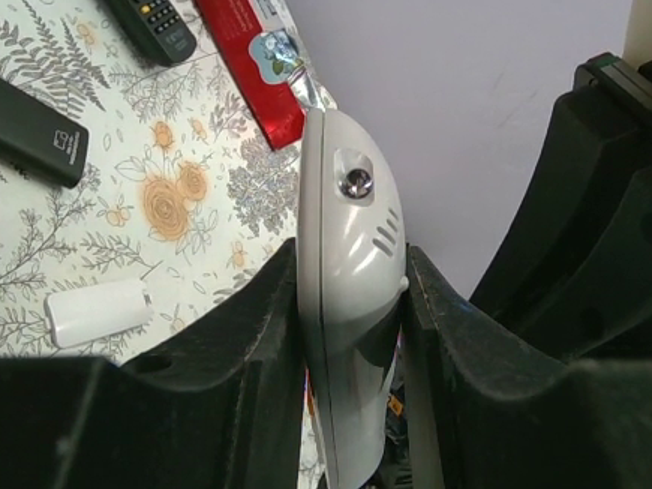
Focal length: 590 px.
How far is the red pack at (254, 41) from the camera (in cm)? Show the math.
Actual size ≈ 6.1 cm
Opposite edges: (222, 57), (283, 28)
Apparent size = √((283 - 222)² + (57 - 28)²) = 68 px
Distance = focal length · actual size / apparent size = 590 · 6.1 / 68 = 52.9 cm
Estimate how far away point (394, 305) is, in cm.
11.9
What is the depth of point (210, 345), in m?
0.08
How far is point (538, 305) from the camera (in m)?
0.16
